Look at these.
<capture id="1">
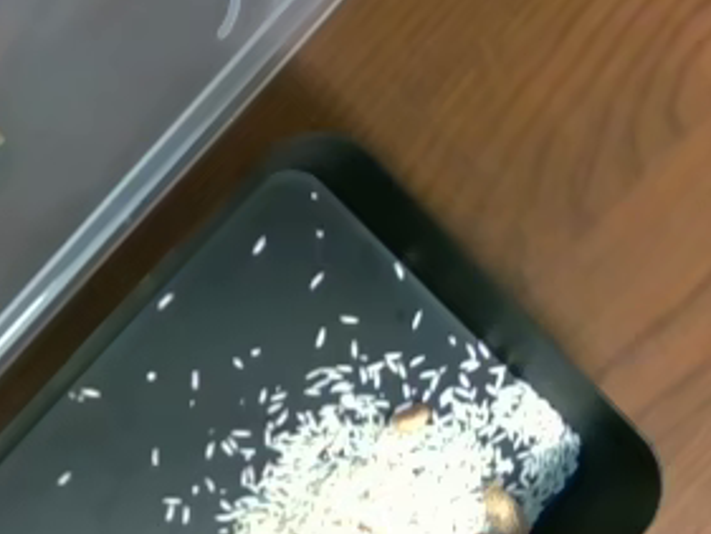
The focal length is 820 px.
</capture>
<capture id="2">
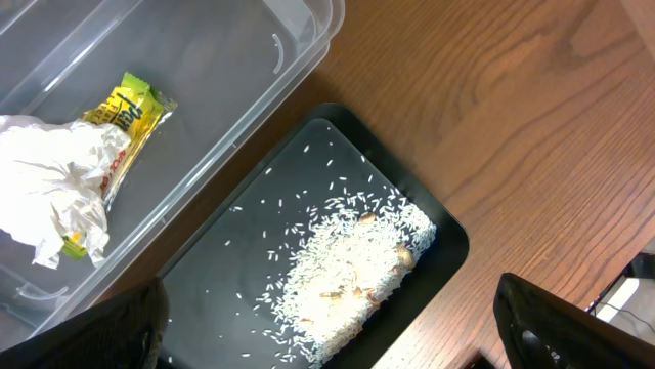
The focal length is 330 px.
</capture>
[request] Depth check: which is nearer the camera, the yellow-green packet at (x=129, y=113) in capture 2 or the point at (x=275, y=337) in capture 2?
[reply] the yellow-green packet at (x=129, y=113) in capture 2
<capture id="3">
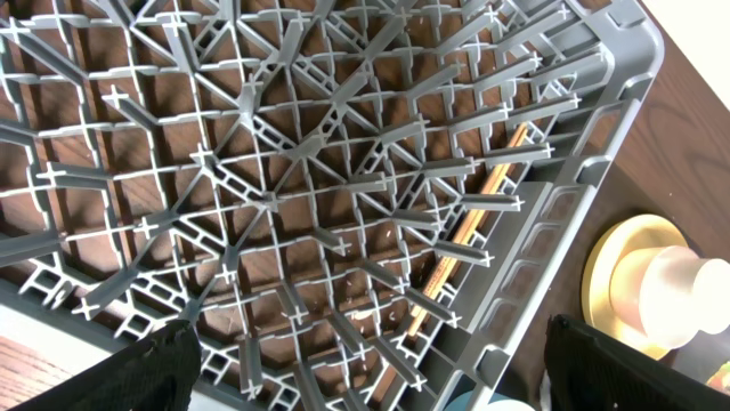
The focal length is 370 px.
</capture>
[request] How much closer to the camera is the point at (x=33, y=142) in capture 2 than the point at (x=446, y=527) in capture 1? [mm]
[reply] 101 mm
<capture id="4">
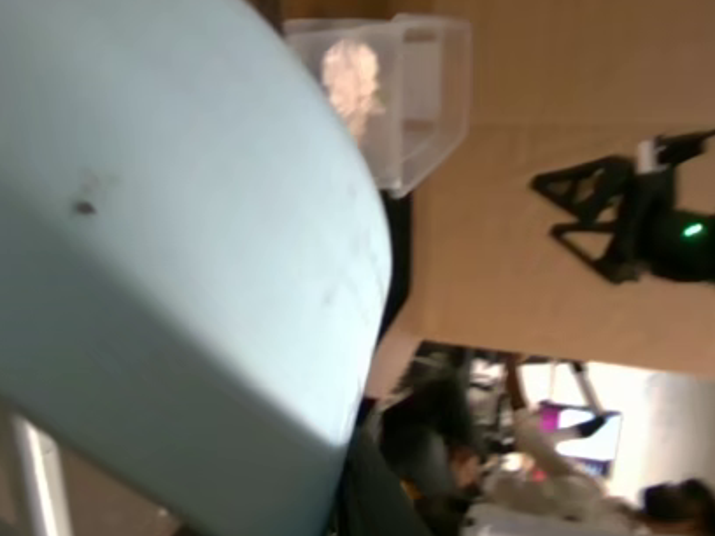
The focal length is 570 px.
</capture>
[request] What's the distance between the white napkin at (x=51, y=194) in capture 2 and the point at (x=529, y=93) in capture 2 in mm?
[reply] 406 mm
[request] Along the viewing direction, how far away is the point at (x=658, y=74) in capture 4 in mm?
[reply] 846 mm
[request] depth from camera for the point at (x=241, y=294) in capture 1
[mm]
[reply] 287 mm
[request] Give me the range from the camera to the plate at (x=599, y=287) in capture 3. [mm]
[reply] 422 mm
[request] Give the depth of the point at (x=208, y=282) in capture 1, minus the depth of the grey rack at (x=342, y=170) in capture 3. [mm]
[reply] -44 mm
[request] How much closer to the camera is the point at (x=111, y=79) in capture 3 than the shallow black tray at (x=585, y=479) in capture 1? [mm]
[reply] 53 mm
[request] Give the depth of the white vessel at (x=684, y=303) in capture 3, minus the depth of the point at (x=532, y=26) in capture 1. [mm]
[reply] 57 mm
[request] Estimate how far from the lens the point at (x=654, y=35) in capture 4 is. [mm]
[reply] 831 mm
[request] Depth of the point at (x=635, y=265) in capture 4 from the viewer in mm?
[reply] 537 mm
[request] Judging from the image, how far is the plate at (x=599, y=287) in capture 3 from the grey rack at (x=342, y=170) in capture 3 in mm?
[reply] 328 mm
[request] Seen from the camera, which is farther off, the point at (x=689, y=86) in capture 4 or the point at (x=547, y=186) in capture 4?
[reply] the point at (x=689, y=86) in capture 4
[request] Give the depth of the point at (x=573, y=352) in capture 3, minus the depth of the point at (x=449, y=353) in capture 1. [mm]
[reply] -229 mm
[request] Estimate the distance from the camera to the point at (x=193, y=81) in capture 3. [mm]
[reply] 283 mm
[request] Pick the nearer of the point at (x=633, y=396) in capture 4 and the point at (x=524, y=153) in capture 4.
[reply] the point at (x=524, y=153) in capture 4
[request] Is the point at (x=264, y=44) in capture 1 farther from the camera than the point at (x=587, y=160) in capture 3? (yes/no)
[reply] no
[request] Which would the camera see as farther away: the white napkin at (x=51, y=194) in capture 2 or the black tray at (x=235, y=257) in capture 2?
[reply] the black tray
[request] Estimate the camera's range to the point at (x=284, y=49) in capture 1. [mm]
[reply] 288 mm
